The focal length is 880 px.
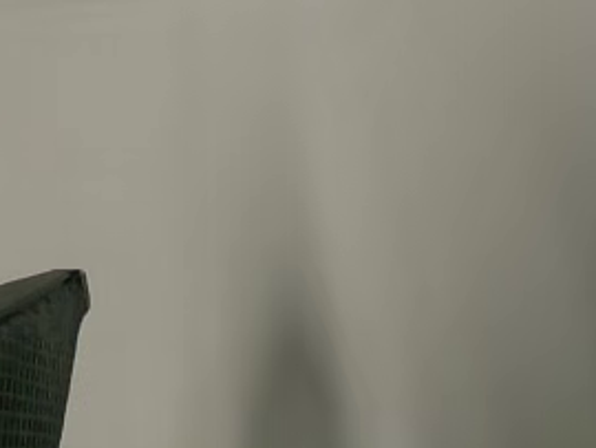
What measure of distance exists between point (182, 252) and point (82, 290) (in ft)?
0.231

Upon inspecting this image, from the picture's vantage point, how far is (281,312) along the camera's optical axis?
0.160m

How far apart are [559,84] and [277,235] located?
6.5 cm

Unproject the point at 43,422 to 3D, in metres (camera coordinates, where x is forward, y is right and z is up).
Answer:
(0.086, -0.025, -0.020)

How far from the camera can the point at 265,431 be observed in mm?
147

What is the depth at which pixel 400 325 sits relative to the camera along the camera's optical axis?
0.154 meters

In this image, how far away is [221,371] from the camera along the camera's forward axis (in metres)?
0.155

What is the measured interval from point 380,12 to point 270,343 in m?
0.087

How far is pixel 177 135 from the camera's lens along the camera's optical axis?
0.192 meters

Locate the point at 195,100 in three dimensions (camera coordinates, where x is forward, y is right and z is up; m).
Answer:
(0.198, -0.023, 0.028)

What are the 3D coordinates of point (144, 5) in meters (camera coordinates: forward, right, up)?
(0.222, -0.039, 0.055)

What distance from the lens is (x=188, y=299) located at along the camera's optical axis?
0.544 ft

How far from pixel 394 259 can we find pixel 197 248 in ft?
0.127

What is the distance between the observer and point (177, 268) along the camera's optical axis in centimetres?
17.1

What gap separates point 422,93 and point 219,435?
0.083 m

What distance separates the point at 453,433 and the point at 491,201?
4.6 centimetres

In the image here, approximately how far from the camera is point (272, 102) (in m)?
0.192

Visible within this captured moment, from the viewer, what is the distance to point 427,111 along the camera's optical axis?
7.15 inches

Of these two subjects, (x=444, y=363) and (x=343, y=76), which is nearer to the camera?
(x=444, y=363)

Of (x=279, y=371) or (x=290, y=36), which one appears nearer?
(x=279, y=371)
